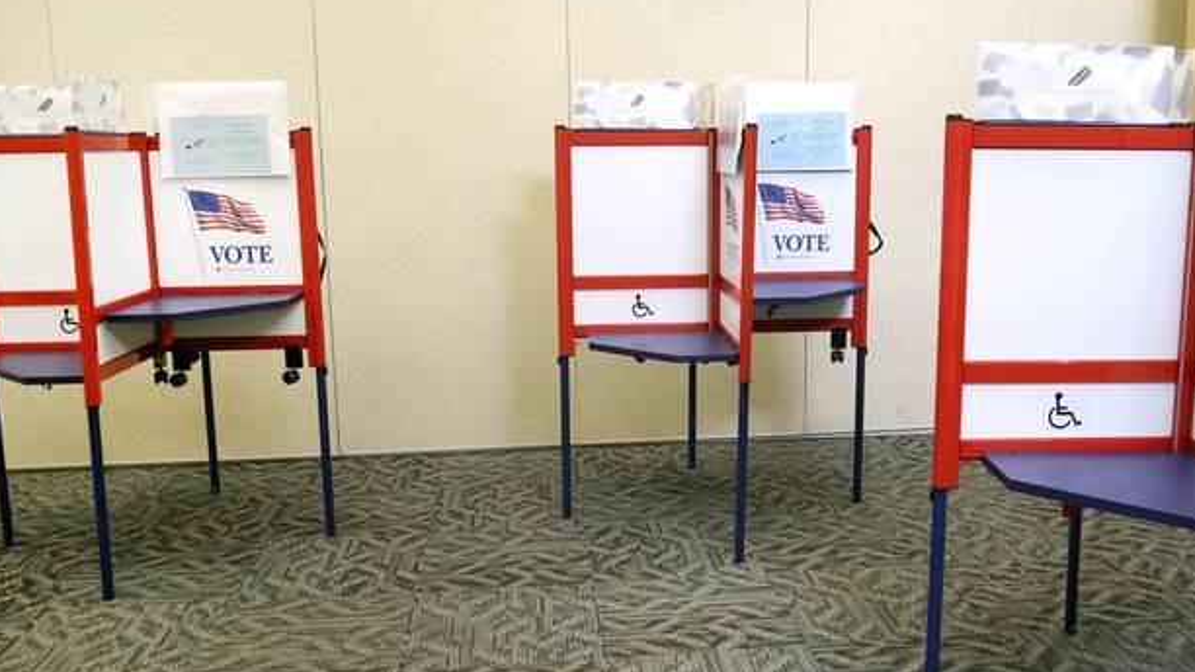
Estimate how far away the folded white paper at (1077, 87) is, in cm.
222.3
